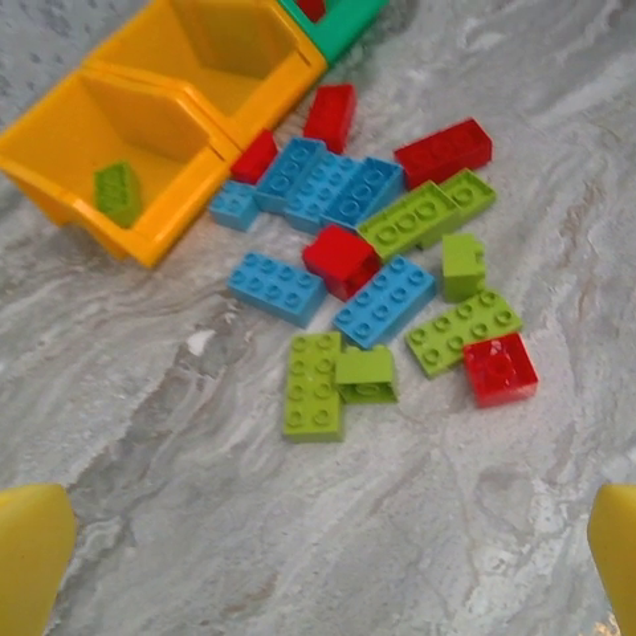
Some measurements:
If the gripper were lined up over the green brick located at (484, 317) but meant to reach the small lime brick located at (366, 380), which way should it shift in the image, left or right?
left
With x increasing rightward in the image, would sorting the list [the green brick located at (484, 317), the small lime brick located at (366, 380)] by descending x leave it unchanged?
yes
